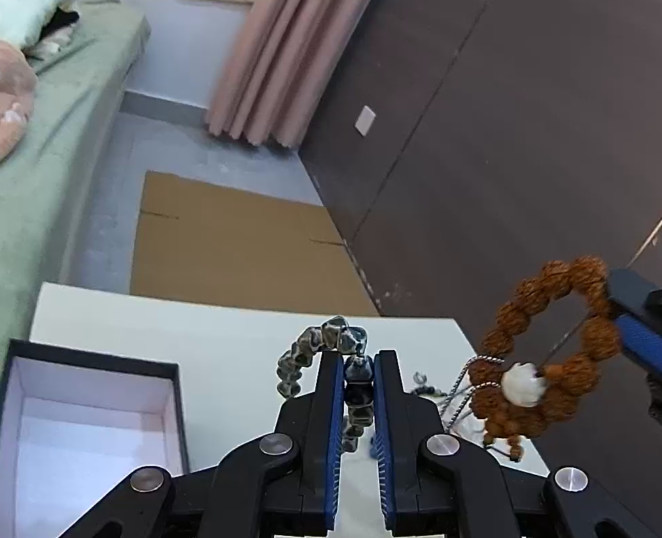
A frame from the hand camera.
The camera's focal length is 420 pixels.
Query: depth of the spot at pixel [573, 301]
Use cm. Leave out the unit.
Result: 67.4
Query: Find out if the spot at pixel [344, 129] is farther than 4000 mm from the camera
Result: no
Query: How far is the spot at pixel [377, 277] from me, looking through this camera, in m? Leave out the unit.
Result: 1.216
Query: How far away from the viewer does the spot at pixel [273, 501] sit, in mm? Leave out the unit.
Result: 66
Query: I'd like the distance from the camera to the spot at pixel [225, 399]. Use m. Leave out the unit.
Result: 0.287
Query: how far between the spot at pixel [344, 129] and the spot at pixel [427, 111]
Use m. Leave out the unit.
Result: 0.463
